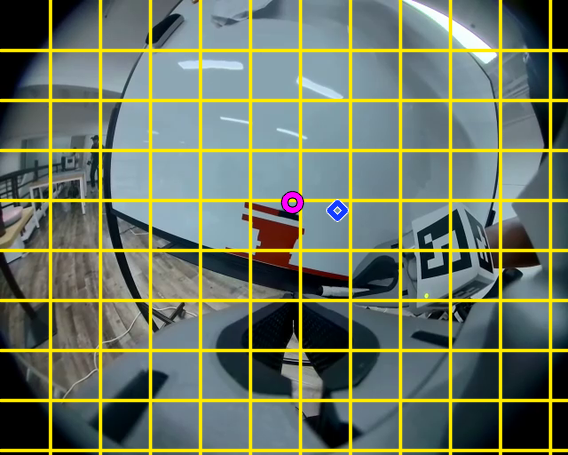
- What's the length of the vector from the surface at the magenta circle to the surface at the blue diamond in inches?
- ~2.8 inches
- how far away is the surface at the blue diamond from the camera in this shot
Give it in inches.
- ~8.0 inches
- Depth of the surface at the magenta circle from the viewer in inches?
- ~8.0 inches
